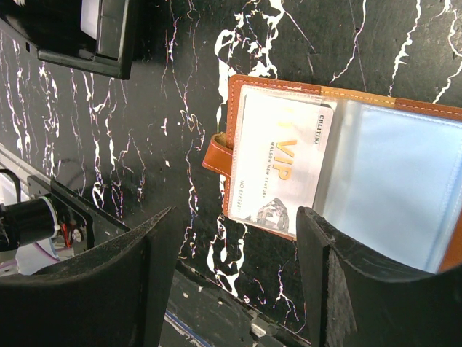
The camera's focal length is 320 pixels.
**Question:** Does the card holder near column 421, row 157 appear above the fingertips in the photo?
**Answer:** Yes.

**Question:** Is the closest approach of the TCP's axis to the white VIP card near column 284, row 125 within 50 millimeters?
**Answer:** Yes.

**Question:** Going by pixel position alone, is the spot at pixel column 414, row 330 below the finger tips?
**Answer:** Yes.

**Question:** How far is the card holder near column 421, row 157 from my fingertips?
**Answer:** Around 98 millimeters.

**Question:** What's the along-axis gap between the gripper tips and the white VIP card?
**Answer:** Around 62 millimeters.

